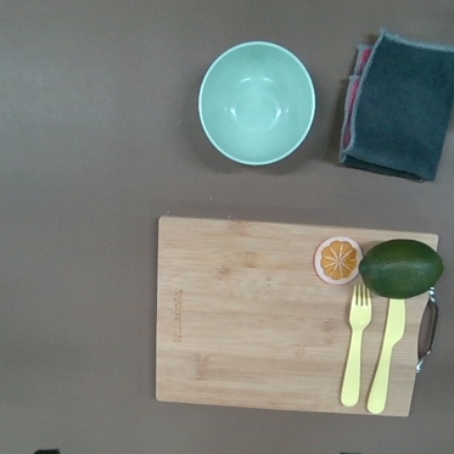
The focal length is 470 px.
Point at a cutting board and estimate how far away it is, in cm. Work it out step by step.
Location: (252, 330)
Edges: (287, 410), (298, 225)
Apparent span = √((298 − 287)² + (410 − 225)²) = 185 px
Real span ≈ 23.7 cm
Depth = focal length × real span ÷ apparent span = 470 × 23.7 ÷ 185 = 60.2 cm
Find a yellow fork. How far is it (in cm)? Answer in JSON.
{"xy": [360, 309], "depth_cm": 56.1}
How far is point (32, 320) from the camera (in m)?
0.604
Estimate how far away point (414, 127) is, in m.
0.515
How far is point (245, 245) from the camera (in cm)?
55.7
